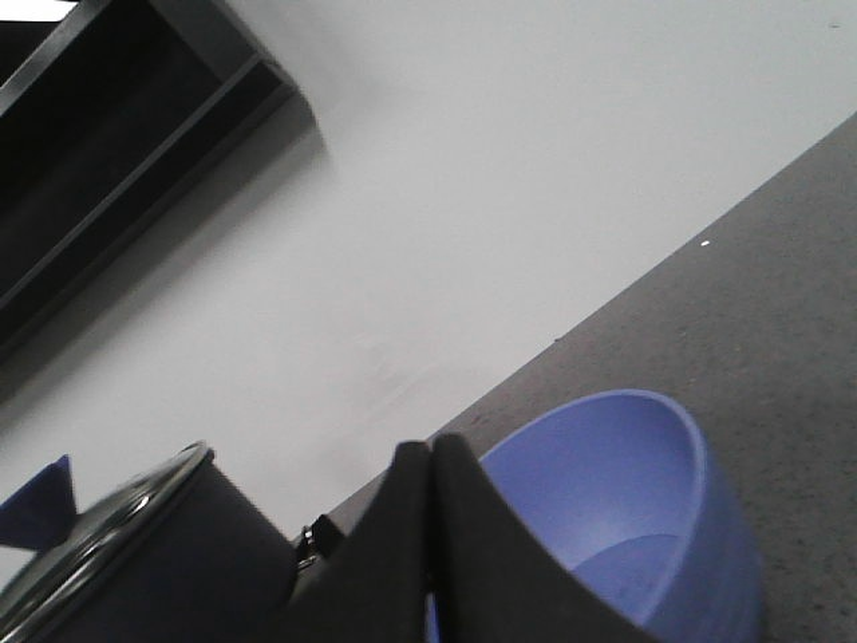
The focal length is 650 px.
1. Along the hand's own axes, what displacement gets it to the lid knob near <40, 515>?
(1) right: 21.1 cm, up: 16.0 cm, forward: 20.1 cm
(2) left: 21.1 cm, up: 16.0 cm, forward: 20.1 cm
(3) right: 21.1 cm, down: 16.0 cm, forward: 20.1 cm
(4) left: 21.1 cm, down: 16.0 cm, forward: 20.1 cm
(4) left: 21.1 cm, down: 16.0 cm, forward: 20.1 cm
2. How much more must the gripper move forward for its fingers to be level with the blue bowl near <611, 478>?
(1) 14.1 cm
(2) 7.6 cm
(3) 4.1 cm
(1) 14.1 cm
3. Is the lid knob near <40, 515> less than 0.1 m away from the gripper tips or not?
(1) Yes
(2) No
(2) No
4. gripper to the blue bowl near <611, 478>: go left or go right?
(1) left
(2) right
(2) right
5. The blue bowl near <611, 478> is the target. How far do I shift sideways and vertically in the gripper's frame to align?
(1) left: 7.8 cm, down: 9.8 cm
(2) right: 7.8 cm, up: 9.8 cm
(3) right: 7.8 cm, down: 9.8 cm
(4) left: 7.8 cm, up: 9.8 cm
(3) right: 7.8 cm, down: 9.8 cm
